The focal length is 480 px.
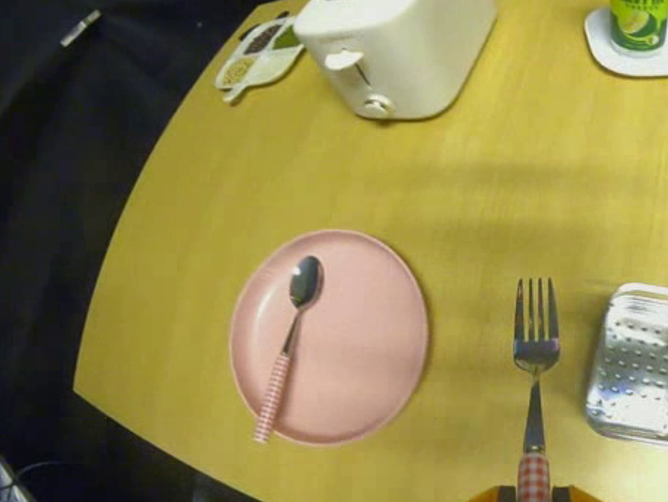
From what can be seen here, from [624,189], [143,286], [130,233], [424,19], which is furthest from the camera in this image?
[130,233]

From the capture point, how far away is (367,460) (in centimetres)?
38.3

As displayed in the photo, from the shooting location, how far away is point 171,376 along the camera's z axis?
21.41 inches

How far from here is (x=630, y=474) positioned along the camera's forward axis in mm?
261

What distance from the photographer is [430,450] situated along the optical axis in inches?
14.02

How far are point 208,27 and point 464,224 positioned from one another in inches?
37.21

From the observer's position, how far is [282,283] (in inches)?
19.27

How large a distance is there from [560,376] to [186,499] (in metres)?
1.57

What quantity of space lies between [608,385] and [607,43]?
415mm

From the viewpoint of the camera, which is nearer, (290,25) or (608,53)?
(608,53)

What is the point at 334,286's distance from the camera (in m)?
0.46

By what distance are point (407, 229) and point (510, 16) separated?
0.36m

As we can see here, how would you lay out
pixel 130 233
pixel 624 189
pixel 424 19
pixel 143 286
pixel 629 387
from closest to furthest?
pixel 629 387 < pixel 624 189 < pixel 424 19 < pixel 143 286 < pixel 130 233

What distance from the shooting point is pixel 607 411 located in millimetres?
277

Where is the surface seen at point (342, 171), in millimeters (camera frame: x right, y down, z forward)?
(5, -97, 524)

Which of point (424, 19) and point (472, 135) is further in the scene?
point (472, 135)

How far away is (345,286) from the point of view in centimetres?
45.1

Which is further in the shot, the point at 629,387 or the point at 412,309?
the point at 412,309

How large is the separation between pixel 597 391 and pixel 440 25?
39.6cm

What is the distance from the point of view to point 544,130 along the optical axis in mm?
419

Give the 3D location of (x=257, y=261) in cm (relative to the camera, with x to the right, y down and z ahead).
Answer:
(-8.6, 1.1, 53.1)

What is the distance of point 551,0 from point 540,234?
1.311 ft

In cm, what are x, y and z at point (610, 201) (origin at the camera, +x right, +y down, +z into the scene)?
(22.8, -5.4, 35.5)
